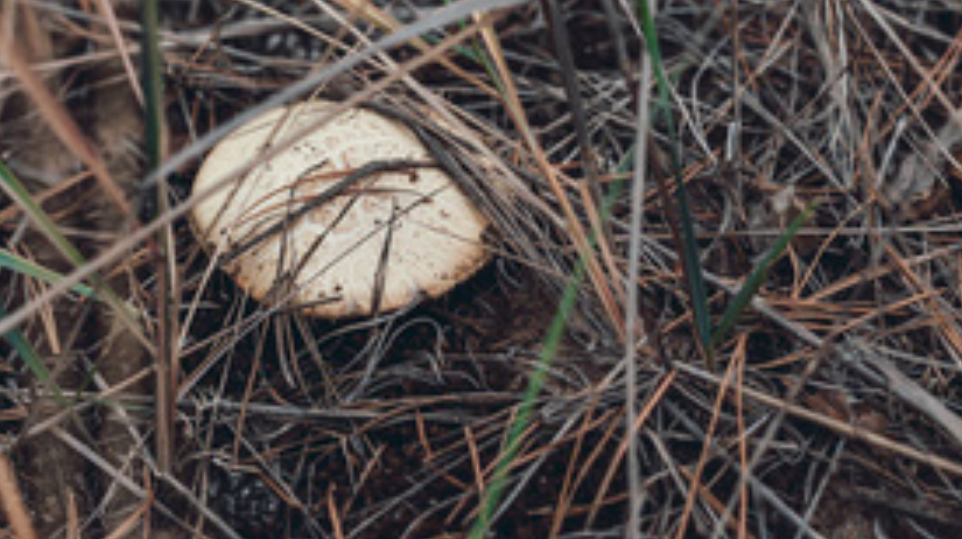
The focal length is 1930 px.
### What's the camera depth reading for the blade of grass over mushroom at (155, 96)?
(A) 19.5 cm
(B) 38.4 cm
(B) 38.4 cm

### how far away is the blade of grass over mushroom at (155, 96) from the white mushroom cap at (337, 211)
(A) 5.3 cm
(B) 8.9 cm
(B) 8.9 cm

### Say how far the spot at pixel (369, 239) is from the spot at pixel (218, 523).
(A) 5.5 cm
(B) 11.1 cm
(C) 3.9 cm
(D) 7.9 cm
(D) 7.9 cm

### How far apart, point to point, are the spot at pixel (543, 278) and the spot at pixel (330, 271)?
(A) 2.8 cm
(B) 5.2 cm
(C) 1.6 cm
(B) 5.2 cm

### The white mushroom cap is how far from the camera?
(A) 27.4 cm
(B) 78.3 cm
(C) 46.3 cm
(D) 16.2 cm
(C) 46.3 cm

